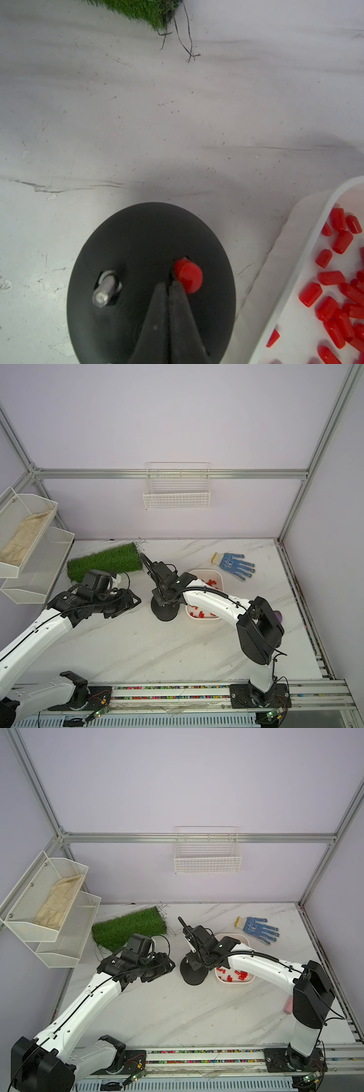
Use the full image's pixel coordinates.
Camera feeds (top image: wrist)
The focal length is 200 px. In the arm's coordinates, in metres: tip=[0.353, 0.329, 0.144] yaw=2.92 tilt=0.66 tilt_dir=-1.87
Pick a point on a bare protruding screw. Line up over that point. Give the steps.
Bare protruding screw: at (105, 288)
Going straight down, the gripper lands at: (161, 253)
Offset right in the image ≈ -0.028 m
Offset up in the image ≈ 0.002 m
Image right, in the arm's axes = (cos(yaw), sin(yaw)) = (cos(2.92), sin(2.92)) = (-0.976, 0.220)
Image up, in the arm's axes = (-sin(yaw), cos(yaw)) = (-0.220, -0.976)
Move = offset right × image right + offset up × image up = -0.028 × (-0.976, 0.220) + 0.002 × (-0.220, -0.976) = (0.027, -0.008) m
New position = tip + move = (0.353, 0.329) + (0.027, -0.008) = (0.380, 0.321) m
Distance to move = √(0.027² + (-0.008)²) = 0.028 m
Lined up before moving (within 0.02 m)? 0.028 ≥ 0.02, so no
